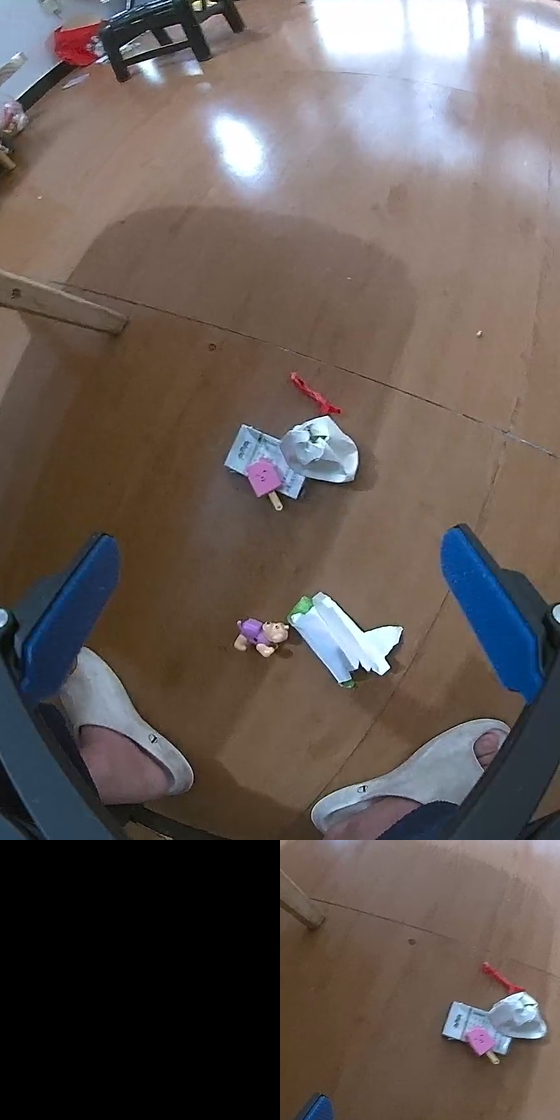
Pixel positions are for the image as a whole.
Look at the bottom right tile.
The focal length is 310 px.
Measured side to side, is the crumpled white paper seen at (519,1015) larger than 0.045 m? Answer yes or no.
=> Yes.
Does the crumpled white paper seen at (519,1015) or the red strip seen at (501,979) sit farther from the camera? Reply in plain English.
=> The red strip is more distant.
